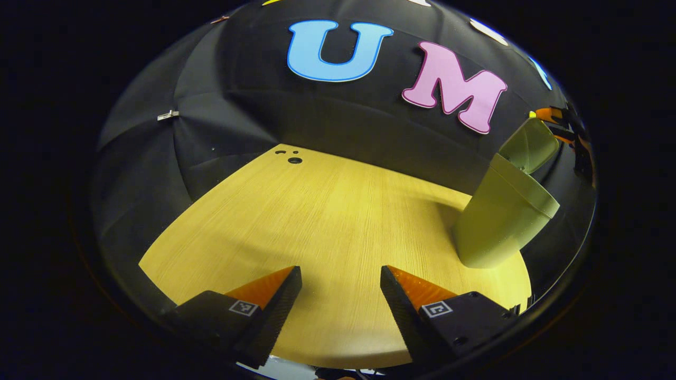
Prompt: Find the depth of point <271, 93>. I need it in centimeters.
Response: Point <271, 93> sits about 47.6 centimeters away.

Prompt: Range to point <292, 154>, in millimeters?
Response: It's about 659 millimeters away.

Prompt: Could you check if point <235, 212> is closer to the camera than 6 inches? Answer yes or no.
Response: no

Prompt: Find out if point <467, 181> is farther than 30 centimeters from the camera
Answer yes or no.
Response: yes

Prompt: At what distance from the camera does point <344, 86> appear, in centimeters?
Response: Point <344, 86> sits about 43.6 centimeters away.

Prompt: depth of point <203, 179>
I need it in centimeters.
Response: It's 57.4 centimeters away.

